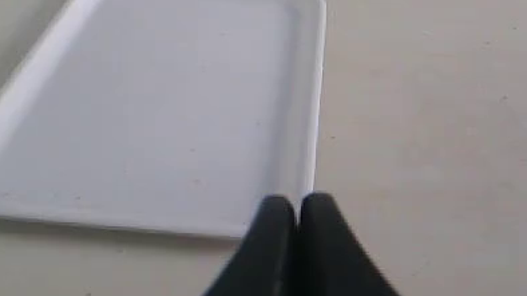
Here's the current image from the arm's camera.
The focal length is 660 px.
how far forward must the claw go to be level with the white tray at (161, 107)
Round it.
28 cm
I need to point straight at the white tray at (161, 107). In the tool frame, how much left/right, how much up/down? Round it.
9 cm left; 10 cm down
